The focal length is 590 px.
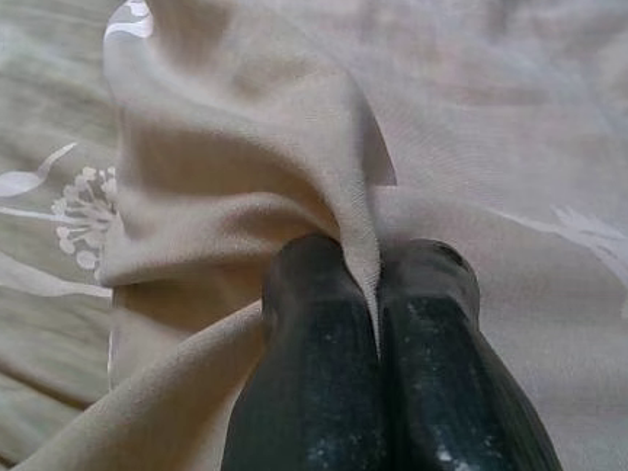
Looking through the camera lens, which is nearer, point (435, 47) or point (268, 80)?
point (268, 80)

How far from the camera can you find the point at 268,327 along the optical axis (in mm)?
76

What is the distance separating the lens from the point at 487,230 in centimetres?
13.2

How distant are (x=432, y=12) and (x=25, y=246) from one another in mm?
220

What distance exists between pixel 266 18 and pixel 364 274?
8.5cm

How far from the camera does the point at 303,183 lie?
9.5cm

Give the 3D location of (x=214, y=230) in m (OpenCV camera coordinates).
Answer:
(-0.020, -0.001, 0.116)

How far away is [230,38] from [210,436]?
96 mm

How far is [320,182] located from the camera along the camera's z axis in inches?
3.52

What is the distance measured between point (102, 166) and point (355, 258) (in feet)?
0.82

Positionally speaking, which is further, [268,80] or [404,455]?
[268,80]

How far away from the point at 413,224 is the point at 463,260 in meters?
0.04

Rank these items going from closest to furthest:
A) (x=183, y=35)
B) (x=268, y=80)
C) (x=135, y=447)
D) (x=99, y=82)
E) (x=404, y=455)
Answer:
1. (x=404, y=455)
2. (x=135, y=447)
3. (x=268, y=80)
4. (x=183, y=35)
5. (x=99, y=82)

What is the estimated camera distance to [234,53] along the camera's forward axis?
14.2cm

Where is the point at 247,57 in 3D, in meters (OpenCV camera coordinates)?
(-0.016, -0.041, 0.136)

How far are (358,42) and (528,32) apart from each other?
10.6 centimetres

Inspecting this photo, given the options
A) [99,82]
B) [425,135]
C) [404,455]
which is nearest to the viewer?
[404,455]

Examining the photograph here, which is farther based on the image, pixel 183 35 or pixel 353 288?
pixel 183 35

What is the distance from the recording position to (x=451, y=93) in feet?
0.76

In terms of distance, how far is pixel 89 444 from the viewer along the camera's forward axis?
0.327 ft

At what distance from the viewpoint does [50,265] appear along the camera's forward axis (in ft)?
0.92

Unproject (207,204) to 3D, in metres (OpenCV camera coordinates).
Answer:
(-0.023, -0.007, 0.127)

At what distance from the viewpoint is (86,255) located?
282mm
